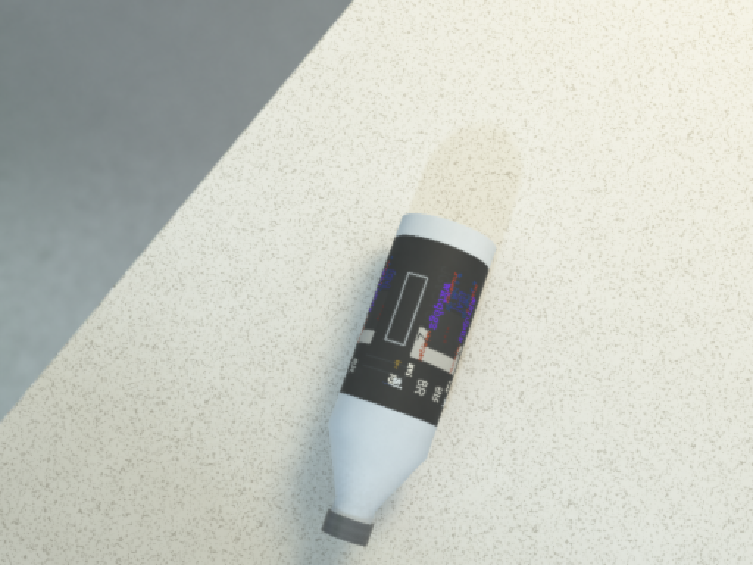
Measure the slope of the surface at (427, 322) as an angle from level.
9 degrees
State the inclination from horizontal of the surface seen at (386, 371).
16 degrees
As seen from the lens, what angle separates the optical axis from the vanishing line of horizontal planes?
79 degrees
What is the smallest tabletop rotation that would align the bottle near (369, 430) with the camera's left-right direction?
71 degrees
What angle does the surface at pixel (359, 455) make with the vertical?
60 degrees
